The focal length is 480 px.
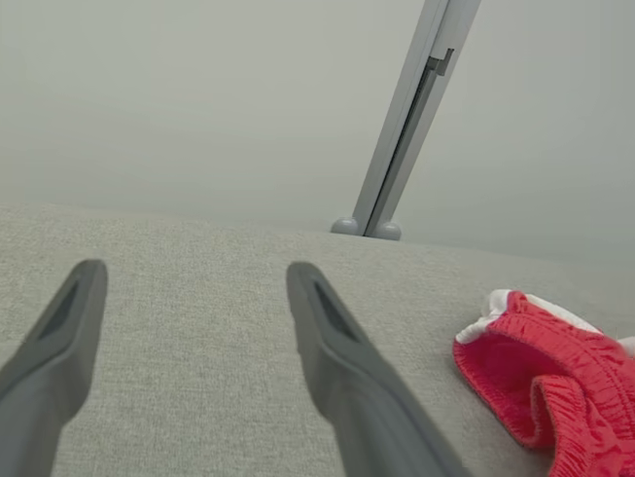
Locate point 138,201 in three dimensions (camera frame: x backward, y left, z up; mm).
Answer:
(-692, 272, 57)

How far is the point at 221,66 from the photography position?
0.618 m

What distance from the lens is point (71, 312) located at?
3.13 inches

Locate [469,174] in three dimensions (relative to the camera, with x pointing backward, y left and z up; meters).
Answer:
(-0.776, -0.220, 0.095)

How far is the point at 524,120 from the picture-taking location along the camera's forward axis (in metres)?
0.742

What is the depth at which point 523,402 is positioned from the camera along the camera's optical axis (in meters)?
0.284

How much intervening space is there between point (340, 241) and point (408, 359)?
0.159 metres

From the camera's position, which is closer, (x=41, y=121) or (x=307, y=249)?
(x=307, y=249)

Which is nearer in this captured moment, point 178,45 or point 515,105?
point 178,45

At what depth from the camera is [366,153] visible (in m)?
0.724

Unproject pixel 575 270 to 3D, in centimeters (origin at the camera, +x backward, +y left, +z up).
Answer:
(-51.3, -24.2, -3.1)

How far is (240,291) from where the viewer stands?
1.079 feet

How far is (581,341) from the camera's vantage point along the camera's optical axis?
28.1cm

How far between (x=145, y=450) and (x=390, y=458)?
178 mm

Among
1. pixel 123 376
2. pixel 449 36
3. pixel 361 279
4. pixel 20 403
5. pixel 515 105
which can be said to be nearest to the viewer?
pixel 20 403

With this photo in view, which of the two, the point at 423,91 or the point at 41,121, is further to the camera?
the point at 423,91

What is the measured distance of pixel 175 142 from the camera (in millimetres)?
658

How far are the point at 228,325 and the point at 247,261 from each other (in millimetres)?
84

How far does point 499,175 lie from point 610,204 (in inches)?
7.72

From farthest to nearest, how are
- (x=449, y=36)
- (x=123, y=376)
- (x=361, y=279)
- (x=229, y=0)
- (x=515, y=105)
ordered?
(x=515, y=105)
(x=449, y=36)
(x=229, y=0)
(x=361, y=279)
(x=123, y=376)

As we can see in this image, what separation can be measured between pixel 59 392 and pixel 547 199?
850 mm

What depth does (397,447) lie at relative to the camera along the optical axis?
2.66 inches

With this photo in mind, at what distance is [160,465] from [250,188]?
545 millimetres
